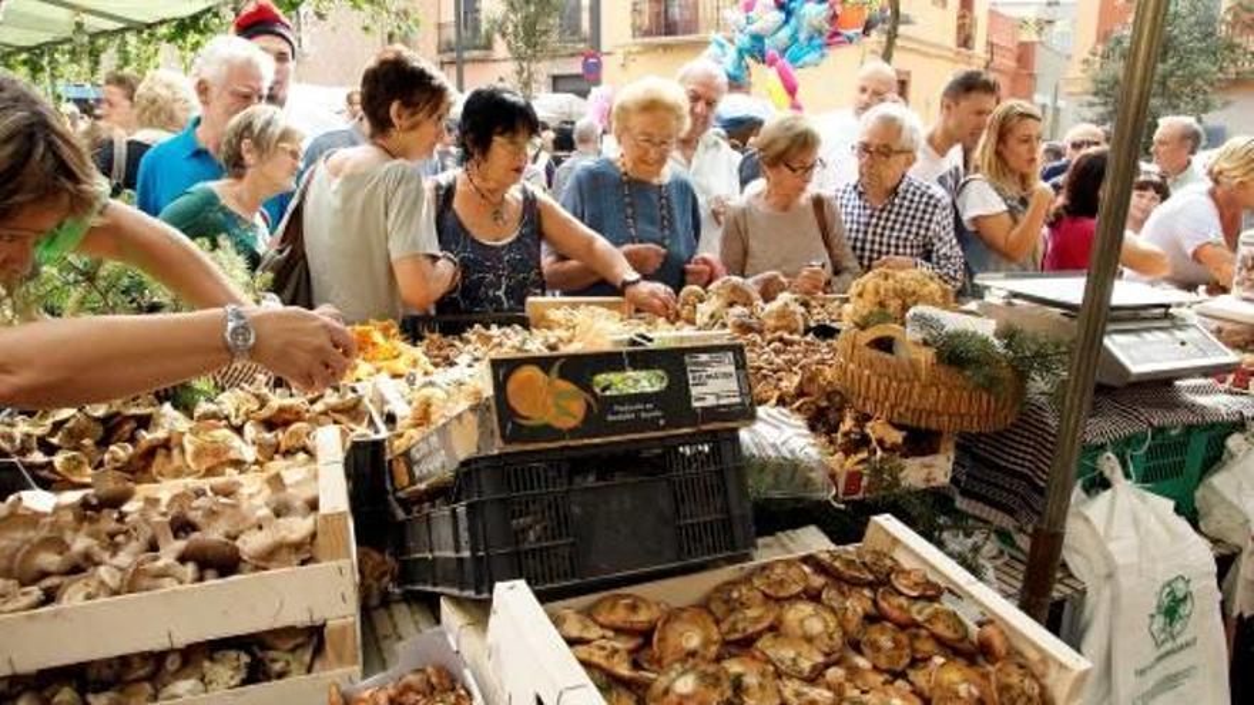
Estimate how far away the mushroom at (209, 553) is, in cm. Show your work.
Endpoints: (182, 545), (240, 562)
Physical size ≈ 9.6 cm
Size in the image = √((240 - 182)² + (562 - 545)²) = 60 px
Focal length ≈ 880 px
Depth = focal length × physical size / size in the image = 880 × 9.6 / 60 = 140.8 cm
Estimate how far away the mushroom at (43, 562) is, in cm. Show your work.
Endpoints: (11, 571), (73, 554)
Physical size ≈ 10.0 cm
Size in the image = √((73 - 11)² + (571 - 554)²) = 64 px
Depth = focal length × physical size / size in the image = 880 × 10.0 / 64 = 137.5 cm
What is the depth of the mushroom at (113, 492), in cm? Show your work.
Endpoints: (93, 489), (135, 489)
Physical size ≈ 7.8 cm
Size in the image = 135 - 93 = 42 px
Depth = focal length × physical size / size in the image = 880 × 7.8 / 42 = 163.4 cm
